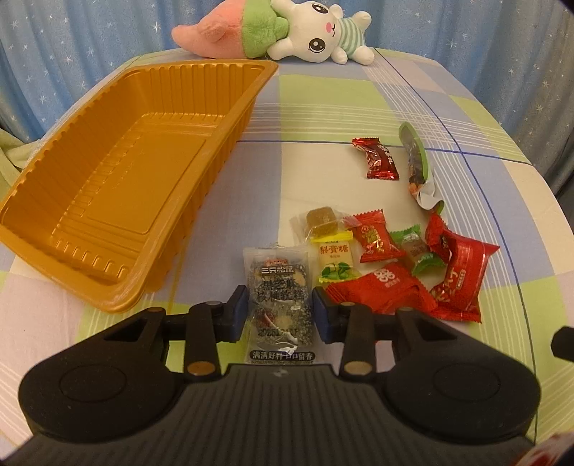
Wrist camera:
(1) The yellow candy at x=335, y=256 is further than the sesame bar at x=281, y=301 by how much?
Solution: The yellow candy at x=335, y=256 is 0.036 meters farther back.
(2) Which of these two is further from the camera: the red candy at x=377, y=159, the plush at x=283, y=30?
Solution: The plush is the more distant one.
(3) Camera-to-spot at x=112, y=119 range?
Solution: The camera is 0.264 meters from the spot at x=112, y=119.
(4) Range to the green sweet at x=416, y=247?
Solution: Roughly 0.176 meters.
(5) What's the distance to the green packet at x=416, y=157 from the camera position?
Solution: Depth: 0.220 meters.
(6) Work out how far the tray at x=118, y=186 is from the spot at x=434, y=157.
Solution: Around 0.342 meters, point to point.
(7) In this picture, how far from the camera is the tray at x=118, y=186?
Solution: I'd estimate 0.236 meters.
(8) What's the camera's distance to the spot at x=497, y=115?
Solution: That's 0.587 meters.
